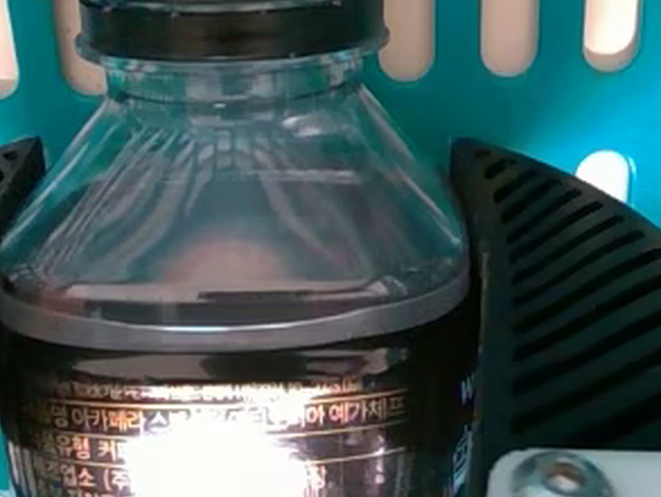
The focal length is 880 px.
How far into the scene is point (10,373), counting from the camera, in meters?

0.101 meters

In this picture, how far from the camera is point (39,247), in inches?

4.0 inches

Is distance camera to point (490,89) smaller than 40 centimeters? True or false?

true

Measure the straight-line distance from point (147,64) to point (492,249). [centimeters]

4.7 centimeters

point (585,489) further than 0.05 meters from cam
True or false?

true

